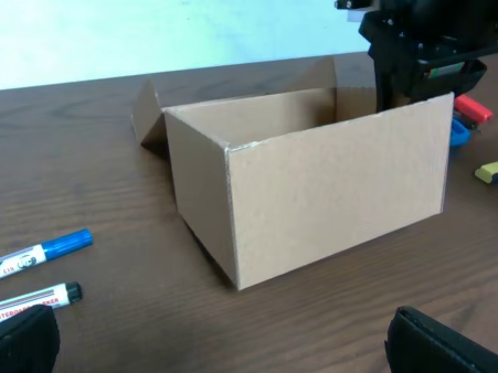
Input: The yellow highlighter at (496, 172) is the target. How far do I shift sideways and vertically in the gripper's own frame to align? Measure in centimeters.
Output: 31.5 cm right, 7.9 cm down
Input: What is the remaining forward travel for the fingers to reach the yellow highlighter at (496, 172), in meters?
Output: 0.308 m
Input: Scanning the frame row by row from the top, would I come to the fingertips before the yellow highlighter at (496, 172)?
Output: no
